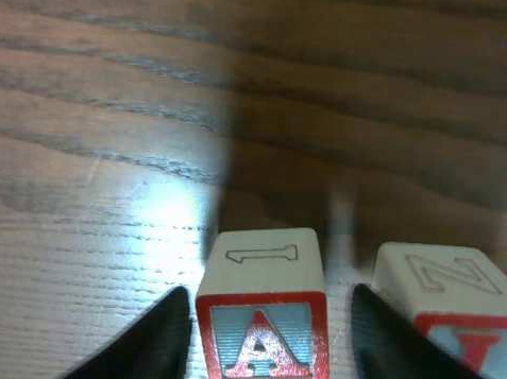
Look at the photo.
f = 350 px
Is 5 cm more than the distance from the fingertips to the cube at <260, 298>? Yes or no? Yes.
